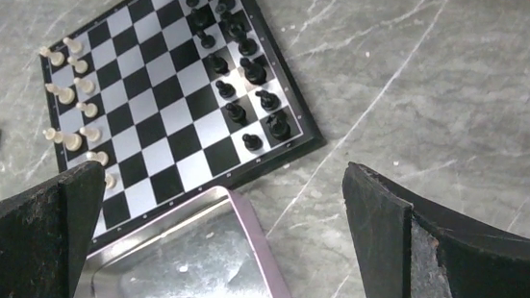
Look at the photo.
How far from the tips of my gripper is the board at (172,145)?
The board at (172,145) is located 28cm from the end effector's fingertips.
